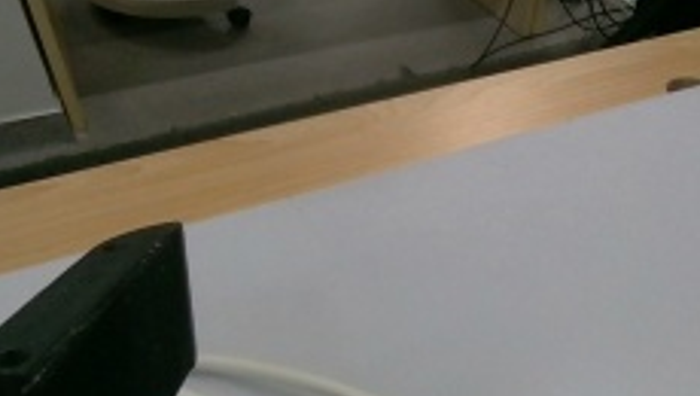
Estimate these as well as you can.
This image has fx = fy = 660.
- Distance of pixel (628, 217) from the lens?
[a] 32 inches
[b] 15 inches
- b
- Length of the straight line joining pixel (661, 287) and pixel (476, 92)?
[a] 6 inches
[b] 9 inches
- b
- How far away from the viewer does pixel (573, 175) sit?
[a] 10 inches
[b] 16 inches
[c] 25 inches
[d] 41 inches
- b
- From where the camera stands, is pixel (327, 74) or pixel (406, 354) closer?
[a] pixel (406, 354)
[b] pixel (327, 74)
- a
